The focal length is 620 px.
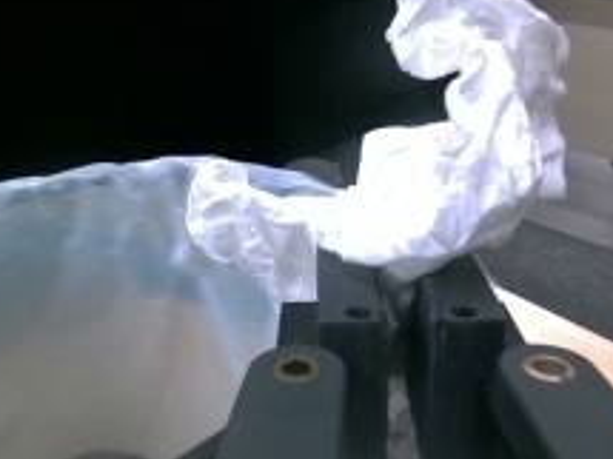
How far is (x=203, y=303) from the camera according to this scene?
0.283 m

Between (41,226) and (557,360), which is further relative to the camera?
(41,226)

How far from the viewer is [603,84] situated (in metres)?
1.569

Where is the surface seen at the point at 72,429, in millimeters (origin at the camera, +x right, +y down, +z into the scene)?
(-109, 94, 293)

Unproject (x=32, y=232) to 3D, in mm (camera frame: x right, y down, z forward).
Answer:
(-115, 1, 265)

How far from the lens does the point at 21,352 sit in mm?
278

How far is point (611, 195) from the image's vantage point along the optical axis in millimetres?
1893

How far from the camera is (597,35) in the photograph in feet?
4.991

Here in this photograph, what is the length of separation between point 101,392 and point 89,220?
84 millimetres

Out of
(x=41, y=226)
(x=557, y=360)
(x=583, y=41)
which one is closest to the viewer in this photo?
(x=557, y=360)

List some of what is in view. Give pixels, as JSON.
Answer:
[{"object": "crumpled white paper", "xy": [454, 175]}]

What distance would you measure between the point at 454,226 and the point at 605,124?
172.0cm

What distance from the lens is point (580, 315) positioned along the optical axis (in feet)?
4.805

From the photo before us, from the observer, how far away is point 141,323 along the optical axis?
0.288m

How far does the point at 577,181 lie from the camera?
6.519ft

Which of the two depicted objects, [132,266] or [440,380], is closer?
[440,380]

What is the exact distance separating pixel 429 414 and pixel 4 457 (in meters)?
0.260

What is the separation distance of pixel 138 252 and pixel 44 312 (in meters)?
0.049
